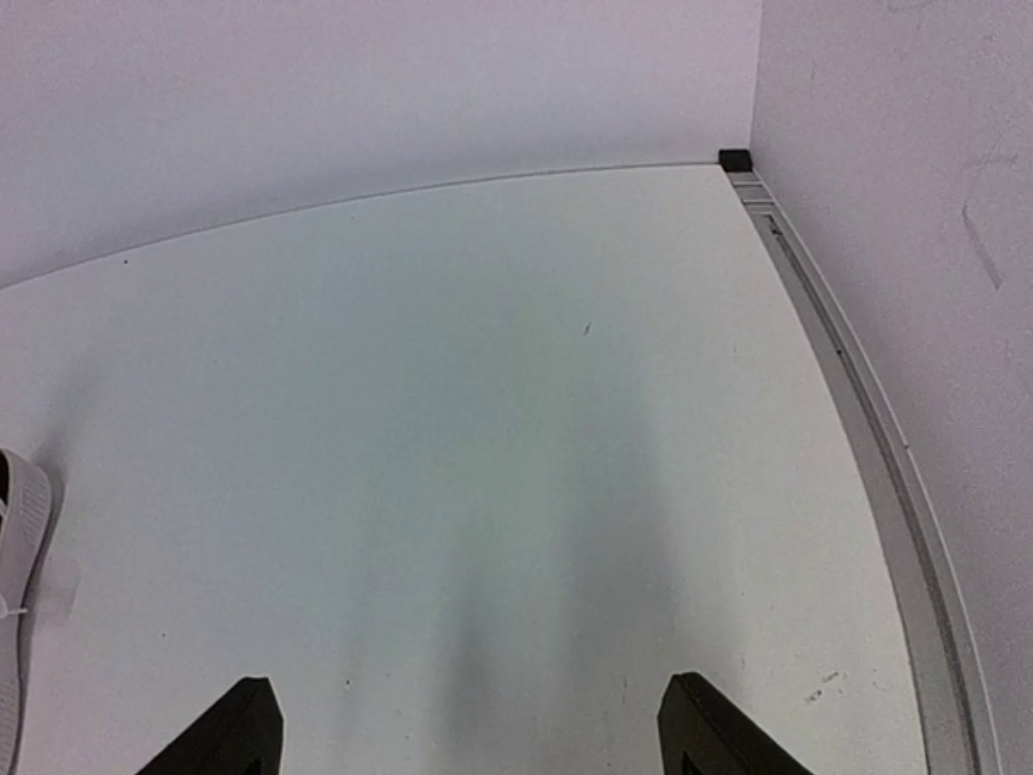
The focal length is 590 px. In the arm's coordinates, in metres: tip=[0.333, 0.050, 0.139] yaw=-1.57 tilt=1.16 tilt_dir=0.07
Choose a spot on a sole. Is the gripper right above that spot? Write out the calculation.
Sole: at (35, 500)
Where the gripper would land: (533, 771)
Offset right in the picture ≈ -0.308 m
Offset up in the picture ≈ 0.136 m
Picture right, in the arm's axes = (cos(yaw), sin(yaw)) = (cos(-1.57), sin(-1.57)) = (0.001, -1.000)
Picture up, in the arm's axes = (-sin(yaw), cos(yaw)) = (1.000, 0.001)
Move = offset right * picture right + offset up * picture up = -0.308 * (0.001, -1.000) + 0.136 * (1.000, 0.001) = (0.136, 0.308) m
New position = tip + move = (0.333, 0.050) + (0.136, 0.308) = (0.469, 0.358) m
Distance to move = sqrt(0.136^2 + 0.308^2) = 0.337 m
Lined up (within 0.02 m)? 0.337 >= 0.02, so no
